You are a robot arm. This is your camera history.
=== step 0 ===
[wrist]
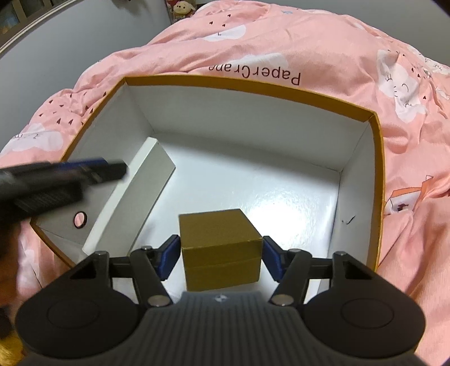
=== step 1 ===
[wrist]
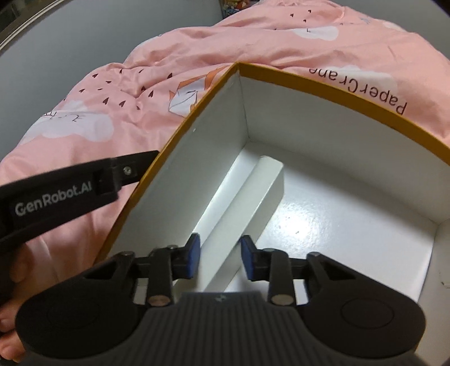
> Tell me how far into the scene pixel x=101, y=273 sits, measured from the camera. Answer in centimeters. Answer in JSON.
{"estimate_cm": 7.0}
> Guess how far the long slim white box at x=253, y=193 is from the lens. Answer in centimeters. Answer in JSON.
{"estimate_cm": 15.5}
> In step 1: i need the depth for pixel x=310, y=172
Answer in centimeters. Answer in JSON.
{"estimate_cm": 23.0}
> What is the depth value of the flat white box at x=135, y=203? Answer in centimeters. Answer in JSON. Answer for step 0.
{"estimate_cm": 23.4}
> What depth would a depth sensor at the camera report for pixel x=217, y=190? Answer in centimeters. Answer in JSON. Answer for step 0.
{"estimate_cm": 26.5}
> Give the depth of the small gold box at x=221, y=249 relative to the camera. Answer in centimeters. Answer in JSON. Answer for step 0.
{"estimate_cm": 12.1}
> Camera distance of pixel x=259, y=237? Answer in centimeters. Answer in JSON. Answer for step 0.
{"estimate_cm": 12.6}
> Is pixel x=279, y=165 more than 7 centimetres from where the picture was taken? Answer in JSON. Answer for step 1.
{"estimate": true}
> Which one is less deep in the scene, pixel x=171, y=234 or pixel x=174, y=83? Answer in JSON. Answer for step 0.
{"estimate": "pixel x=174, y=83"}
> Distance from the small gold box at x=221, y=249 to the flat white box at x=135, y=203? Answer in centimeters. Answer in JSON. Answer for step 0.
{"estimate_cm": 15.3}
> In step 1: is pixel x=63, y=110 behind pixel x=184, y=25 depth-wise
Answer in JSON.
{"estimate": false}
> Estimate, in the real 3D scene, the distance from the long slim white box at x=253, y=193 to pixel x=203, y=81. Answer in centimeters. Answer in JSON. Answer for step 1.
{"estimate_cm": 23.8}
